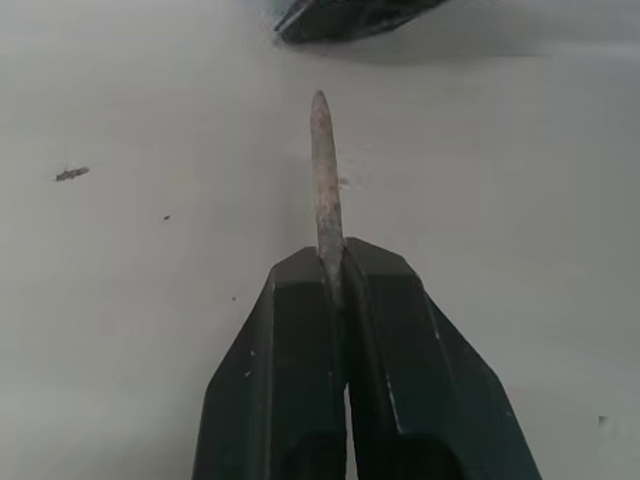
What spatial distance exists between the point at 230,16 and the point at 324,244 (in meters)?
0.090

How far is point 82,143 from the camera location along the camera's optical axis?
0.414ft

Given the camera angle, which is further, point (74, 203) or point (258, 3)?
point (258, 3)

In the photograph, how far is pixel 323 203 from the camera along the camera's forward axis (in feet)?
0.347

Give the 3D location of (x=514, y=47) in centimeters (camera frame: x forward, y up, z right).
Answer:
(16.1, 5.5, 5.6)

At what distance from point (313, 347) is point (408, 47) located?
4.49 inches

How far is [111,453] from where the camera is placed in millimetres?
92

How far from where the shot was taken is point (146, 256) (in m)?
0.112

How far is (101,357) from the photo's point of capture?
0.101m

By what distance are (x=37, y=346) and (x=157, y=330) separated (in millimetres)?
22

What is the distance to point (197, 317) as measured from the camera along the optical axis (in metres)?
0.107

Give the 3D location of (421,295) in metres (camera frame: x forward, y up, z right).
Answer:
(0.076, -0.007, 0.013)

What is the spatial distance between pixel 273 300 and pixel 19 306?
5.9cm

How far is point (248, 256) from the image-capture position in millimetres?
115

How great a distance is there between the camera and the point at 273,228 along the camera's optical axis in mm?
119

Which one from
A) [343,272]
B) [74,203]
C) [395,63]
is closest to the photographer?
[343,272]

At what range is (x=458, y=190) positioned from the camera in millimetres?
131

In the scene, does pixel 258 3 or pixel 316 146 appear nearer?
pixel 316 146

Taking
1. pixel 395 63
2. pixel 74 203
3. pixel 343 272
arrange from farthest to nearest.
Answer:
pixel 395 63 → pixel 74 203 → pixel 343 272

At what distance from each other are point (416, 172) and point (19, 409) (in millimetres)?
95

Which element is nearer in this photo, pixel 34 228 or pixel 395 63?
pixel 34 228

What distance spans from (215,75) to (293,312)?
89 mm

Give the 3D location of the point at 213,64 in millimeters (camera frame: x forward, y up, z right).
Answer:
(144, 46, -28)
